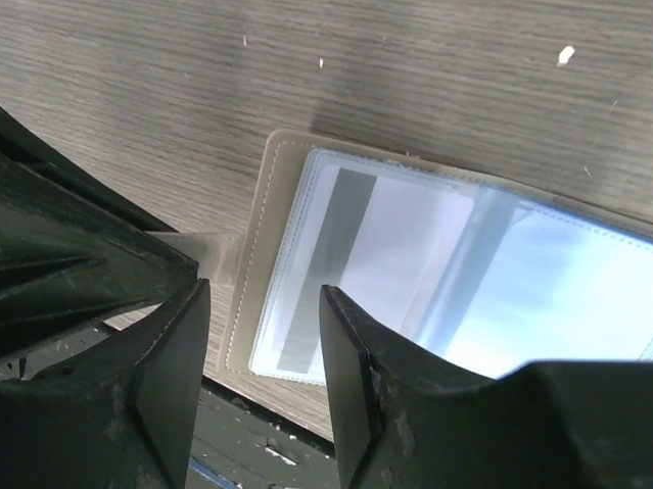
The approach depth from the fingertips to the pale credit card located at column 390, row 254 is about 17 mm.
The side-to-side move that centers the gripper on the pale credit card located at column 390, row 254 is 47 mm right.
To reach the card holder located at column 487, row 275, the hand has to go right.
